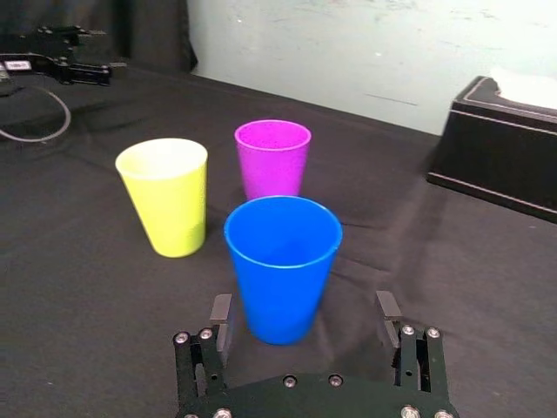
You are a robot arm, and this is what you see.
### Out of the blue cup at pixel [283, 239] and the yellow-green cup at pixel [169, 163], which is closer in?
the blue cup

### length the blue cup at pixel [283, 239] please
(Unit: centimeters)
approximately 9 cm

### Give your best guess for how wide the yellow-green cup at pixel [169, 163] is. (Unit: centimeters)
approximately 5 cm

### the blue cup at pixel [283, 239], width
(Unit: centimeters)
approximately 5 cm

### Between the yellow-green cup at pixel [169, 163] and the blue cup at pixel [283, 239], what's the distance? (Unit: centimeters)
approximately 12 cm

